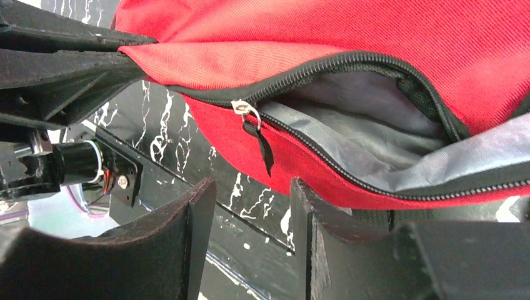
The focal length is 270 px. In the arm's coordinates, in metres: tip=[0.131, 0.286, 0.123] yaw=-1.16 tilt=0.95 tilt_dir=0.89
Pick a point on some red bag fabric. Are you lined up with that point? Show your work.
Red bag fabric: at (197, 50)
Where the gripper would land if lowered vertically: (322, 164)
Error right in the picture ≈ -0.028 m
Error up in the picture ≈ 0.074 m
Picture right, in the arm's axes = (cos(yaw), sin(yaw)) = (cos(-1.16), sin(-1.16)) = (0.399, -0.917)
Picture up, in the arm's axes = (-sin(yaw), cos(yaw)) = (0.917, 0.399)
Move = error right × picture right + error up × picture up = -0.028 × (0.399, -0.917) + 0.074 × (0.917, 0.399) = (0.057, 0.055) m
Target = tip + move = (0.131, 0.286) + (0.057, 0.055) = (0.188, 0.341) m
Distance to move = √(0.057² + 0.055²) = 0.079 m
Lined up (within 0.02 m)? 0.079 ≥ 0.02, so no
